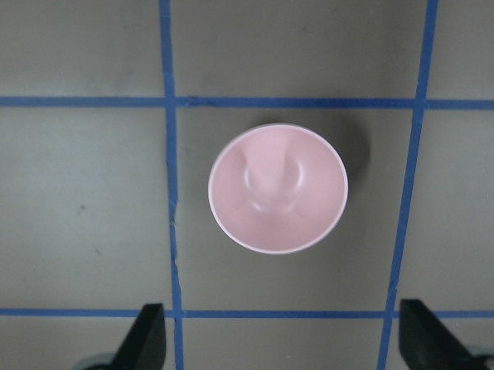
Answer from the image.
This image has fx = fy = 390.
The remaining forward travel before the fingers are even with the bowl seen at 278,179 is 228 mm.
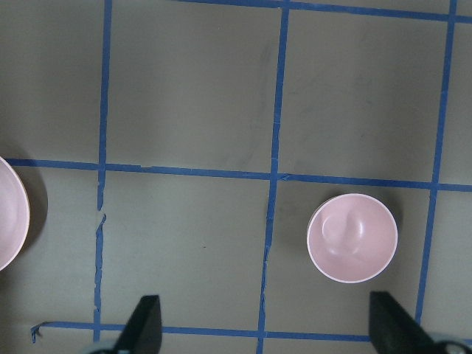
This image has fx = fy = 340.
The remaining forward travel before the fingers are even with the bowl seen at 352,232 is 337 mm.
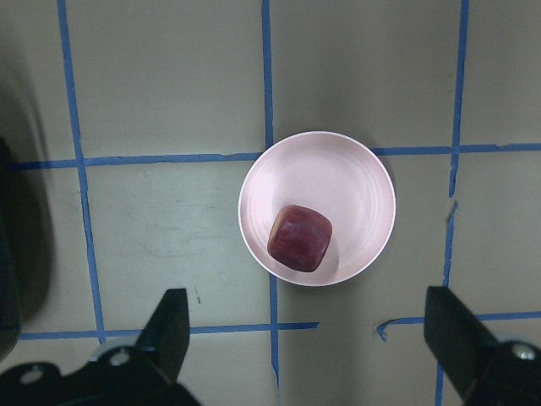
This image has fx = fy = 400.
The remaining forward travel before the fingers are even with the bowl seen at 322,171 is 357 mm.
